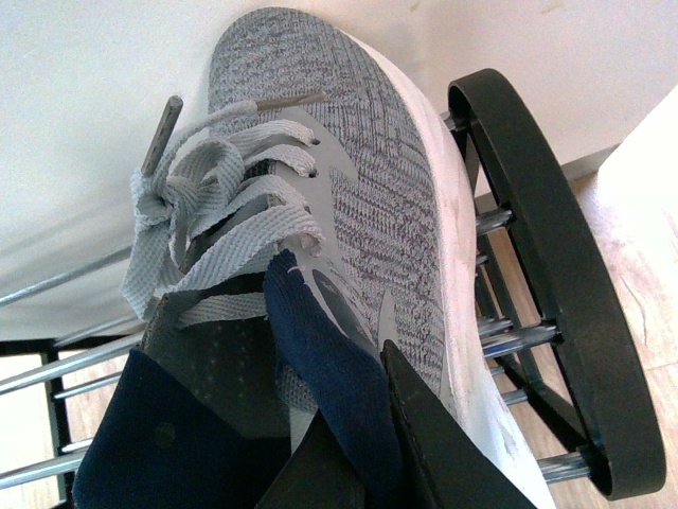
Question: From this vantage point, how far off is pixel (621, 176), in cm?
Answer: 64.9 centimetres

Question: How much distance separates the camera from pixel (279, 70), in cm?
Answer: 16.0 centimetres

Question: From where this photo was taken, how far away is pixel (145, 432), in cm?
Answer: 8.8 centimetres

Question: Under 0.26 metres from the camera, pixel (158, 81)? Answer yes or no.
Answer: yes

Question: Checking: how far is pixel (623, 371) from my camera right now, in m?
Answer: 0.134 metres

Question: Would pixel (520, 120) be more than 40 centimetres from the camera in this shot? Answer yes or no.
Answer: no

